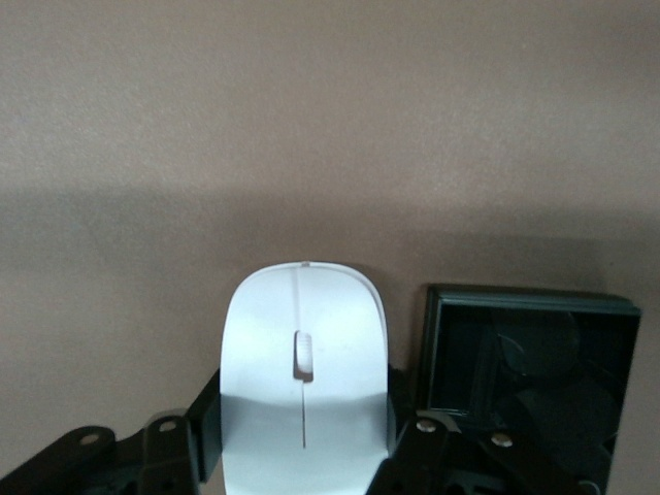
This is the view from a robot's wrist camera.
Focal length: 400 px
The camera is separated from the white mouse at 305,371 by 132 millimetres.
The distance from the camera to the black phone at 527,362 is 138 millimetres.
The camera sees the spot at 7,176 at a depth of 141 millimetres.
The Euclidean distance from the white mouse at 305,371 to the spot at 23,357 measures 110 millimetres.
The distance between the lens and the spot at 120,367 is 151 millimetres.
